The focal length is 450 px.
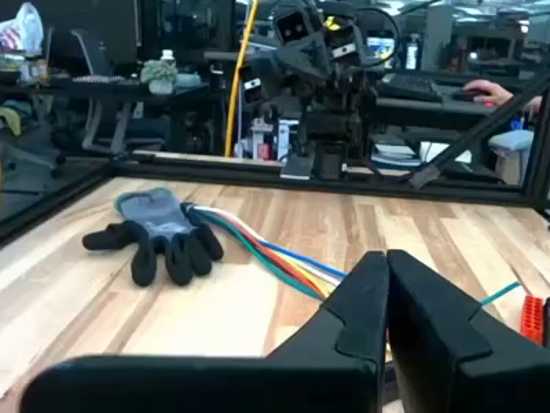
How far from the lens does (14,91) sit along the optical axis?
2.15 meters

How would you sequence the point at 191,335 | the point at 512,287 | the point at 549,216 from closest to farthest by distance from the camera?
the point at 191,335
the point at 512,287
the point at 549,216

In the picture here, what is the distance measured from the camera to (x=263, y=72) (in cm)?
58.2

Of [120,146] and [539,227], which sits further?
[120,146]

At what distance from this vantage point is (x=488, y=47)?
11.213 feet

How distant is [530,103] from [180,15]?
3.25 m

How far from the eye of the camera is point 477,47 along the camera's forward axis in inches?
135.39

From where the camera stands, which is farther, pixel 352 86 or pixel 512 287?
pixel 352 86

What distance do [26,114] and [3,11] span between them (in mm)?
748

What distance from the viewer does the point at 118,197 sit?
712mm

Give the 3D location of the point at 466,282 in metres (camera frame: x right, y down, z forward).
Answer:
(0.220, 0.088, 0.488)

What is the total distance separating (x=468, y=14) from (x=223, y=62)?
301.8 cm

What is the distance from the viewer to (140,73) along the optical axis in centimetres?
213.5

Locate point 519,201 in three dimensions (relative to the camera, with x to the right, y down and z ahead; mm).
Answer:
(432, -8, 738)

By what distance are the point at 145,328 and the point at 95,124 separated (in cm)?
301.2

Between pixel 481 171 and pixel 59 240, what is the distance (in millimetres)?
732

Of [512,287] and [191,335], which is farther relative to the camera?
[512,287]

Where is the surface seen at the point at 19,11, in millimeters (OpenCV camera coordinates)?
(-1799, -1390, 3372)

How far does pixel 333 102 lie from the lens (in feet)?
2.29

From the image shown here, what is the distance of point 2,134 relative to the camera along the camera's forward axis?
3.45m

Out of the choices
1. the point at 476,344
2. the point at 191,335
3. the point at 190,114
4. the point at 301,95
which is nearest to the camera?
the point at 476,344

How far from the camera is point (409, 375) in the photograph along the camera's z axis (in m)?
0.08

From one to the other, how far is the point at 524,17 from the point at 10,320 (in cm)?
398.7
